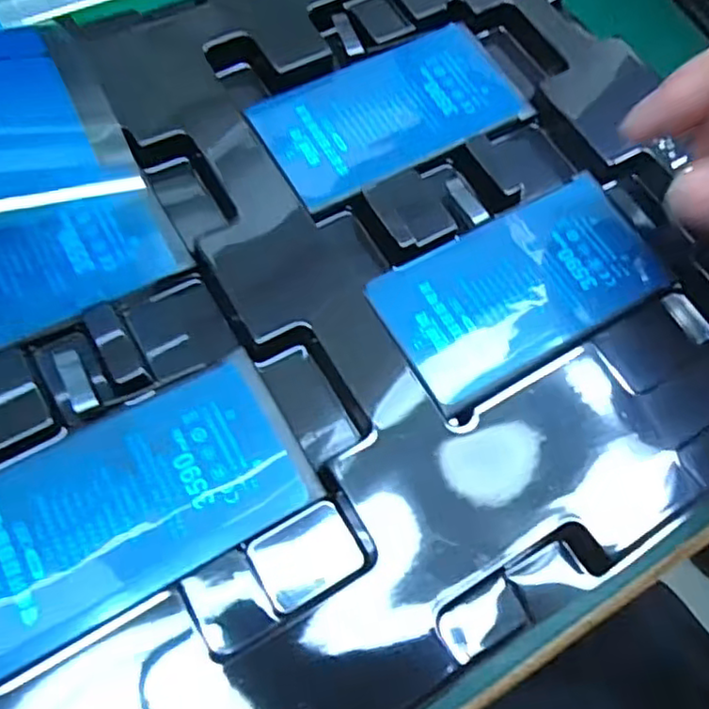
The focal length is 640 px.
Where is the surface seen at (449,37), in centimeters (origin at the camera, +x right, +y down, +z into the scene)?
(3.3, -10.9, 21.9)

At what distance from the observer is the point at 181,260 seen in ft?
0.590

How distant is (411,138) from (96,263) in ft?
0.338

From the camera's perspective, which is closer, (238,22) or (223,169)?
(223,169)

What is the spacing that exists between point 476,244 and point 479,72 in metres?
0.067

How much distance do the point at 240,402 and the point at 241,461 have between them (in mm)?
15

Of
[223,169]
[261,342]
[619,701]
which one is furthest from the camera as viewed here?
[619,701]

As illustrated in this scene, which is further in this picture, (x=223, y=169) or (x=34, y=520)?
(x=223, y=169)

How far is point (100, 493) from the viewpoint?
0.151m

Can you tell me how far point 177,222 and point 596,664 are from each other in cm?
32.3

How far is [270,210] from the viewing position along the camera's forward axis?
0.610 ft

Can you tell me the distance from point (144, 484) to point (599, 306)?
134 mm

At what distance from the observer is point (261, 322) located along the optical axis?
0.558 ft

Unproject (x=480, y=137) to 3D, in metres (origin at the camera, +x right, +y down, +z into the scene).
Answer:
(0.040, -0.068, 0.200)

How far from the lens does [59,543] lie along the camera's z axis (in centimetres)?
14.5

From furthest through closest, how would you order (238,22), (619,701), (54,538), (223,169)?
(619,701)
(238,22)
(223,169)
(54,538)

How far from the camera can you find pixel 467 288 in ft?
0.604

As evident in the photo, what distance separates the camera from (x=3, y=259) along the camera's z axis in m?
0.174

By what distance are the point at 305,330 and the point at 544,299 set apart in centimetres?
7.0

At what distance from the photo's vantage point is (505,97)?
21.3 centimetres

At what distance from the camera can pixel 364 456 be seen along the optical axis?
168mm

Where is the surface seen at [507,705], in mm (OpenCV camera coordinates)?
(72, 166, 300)

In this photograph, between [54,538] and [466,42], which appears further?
[466,42]
